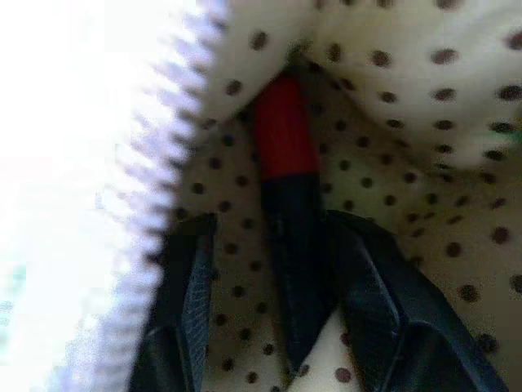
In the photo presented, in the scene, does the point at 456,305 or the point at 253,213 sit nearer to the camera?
the point at 456,305

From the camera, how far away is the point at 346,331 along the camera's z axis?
0.263 feet

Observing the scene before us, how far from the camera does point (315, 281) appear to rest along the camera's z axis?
9.5 cm

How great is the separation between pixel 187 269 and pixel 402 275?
4.4 cm

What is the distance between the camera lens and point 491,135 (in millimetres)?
71

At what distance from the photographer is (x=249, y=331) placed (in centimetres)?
10.2

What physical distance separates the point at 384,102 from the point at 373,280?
40 millimetres

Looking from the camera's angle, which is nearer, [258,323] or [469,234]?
[469,234]

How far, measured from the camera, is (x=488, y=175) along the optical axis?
7.7cm

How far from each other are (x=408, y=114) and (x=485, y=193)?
0.027 metres

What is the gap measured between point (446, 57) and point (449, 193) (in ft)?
0.129

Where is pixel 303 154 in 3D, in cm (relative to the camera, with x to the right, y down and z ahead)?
(1.3, -1.2, 9.3)

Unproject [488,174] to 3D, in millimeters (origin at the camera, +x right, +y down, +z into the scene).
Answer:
(56, -5, 77)

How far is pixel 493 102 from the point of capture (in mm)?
64

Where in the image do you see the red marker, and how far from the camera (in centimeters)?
(285,212), 9.5 centimeters

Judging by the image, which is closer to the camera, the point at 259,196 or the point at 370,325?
the point at 370,325

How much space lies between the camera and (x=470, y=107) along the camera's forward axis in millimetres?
67

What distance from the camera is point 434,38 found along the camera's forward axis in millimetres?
61
